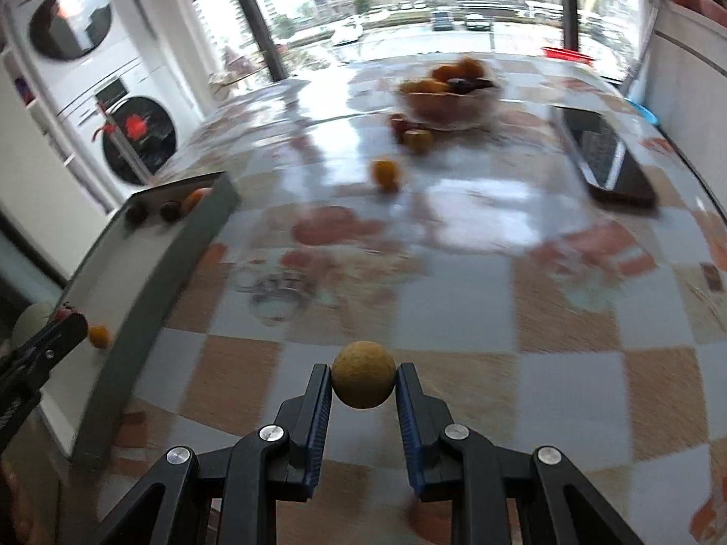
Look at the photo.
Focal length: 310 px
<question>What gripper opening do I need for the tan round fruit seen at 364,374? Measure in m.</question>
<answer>I'd put it at 0.024 metres.</answer>
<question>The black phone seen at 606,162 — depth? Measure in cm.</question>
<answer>Estimated at 19.3 centimetres.</answer>
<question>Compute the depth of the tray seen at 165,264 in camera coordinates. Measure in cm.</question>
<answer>Around 21.3 centimetres.</answer>
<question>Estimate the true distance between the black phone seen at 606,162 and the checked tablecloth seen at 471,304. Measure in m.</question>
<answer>Somewhere around 0.198 metres.</answer>
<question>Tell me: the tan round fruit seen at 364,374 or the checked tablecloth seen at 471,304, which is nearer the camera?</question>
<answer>The tan round fruit is the nearer one.</answer>
